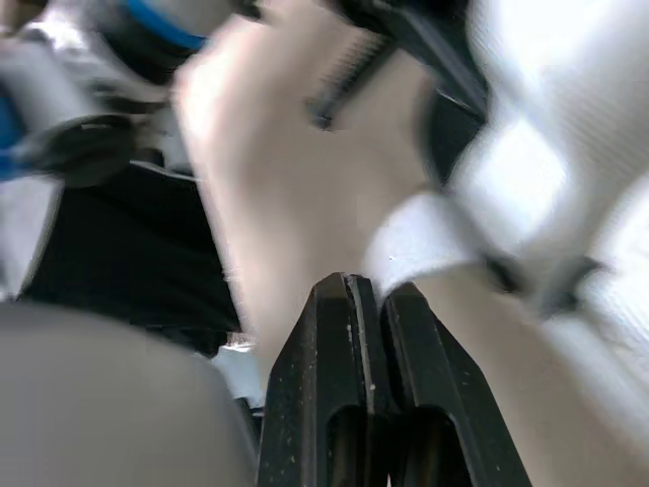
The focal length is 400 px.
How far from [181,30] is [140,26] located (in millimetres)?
18

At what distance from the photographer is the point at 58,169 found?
0.20 meters

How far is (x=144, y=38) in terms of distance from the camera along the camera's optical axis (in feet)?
0.60

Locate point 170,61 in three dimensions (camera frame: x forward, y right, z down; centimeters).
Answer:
(20.2, -7.9, -9.4)

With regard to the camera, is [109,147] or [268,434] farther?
[109,147]

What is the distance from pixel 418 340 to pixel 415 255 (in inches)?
0.64

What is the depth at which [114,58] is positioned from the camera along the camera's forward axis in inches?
7.40

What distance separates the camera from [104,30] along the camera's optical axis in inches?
7.05

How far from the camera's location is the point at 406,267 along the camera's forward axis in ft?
0.25

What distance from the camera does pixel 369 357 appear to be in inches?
2.53

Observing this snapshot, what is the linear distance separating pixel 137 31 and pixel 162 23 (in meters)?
0.01

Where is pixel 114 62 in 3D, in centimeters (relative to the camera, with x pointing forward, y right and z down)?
(18.9, -10.1, -8.8)

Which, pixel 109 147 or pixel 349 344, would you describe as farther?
pixel 109 147

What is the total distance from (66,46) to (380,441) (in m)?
0.22

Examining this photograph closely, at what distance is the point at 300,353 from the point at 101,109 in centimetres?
19.3

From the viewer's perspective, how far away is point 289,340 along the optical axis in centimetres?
6.7

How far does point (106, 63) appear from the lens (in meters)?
0.19

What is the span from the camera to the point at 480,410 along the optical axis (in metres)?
0.06

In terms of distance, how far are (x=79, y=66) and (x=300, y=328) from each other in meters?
0.19

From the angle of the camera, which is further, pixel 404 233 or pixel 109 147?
pixel 109 147

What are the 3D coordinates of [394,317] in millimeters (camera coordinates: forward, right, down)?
(72, 12, 13)
